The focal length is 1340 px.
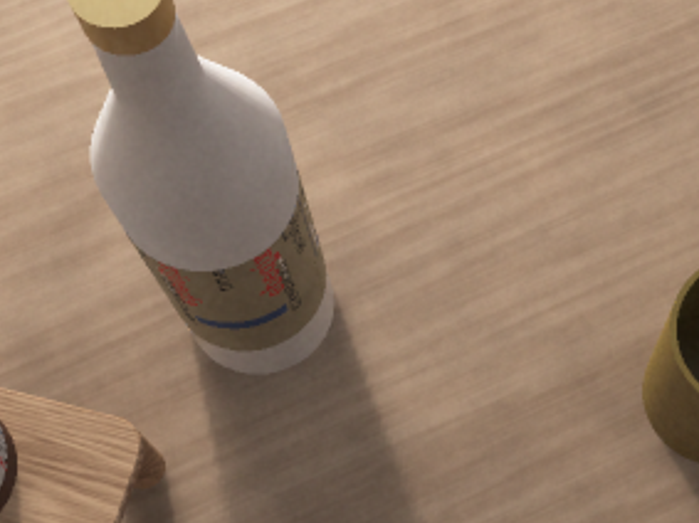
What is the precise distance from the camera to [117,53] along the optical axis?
1.487 feet

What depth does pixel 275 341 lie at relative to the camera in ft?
2.188

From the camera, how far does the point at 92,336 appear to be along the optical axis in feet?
2.379

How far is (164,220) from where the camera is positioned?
532 millimetres
